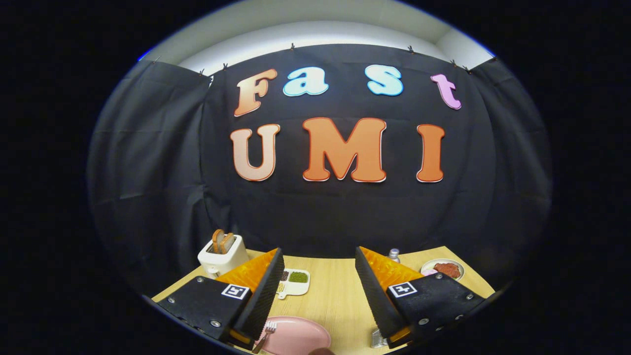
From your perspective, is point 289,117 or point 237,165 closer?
point 289,117

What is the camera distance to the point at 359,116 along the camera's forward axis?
2.041 ft

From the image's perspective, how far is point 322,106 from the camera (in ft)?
2.10

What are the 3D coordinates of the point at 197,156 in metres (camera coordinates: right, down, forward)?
(-0.717, -0.185, 0.736)

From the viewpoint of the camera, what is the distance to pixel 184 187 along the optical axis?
0.68m

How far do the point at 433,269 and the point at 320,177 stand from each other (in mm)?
662

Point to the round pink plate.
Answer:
[301,335]

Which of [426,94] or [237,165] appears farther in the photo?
[237,165]

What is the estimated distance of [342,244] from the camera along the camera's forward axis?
747 mm

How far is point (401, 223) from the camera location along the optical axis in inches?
26.64

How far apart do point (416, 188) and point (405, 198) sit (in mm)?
74

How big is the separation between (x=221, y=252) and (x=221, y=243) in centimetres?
3.9

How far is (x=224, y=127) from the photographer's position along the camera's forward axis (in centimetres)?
74.9

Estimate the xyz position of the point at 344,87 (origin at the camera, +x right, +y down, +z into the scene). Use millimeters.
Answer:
(112, -503, 605)

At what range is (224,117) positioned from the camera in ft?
2.42

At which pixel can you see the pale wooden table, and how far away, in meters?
[335,296], 0.404 meters

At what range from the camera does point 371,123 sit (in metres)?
0.61

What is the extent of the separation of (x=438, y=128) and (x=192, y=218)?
1.40 m
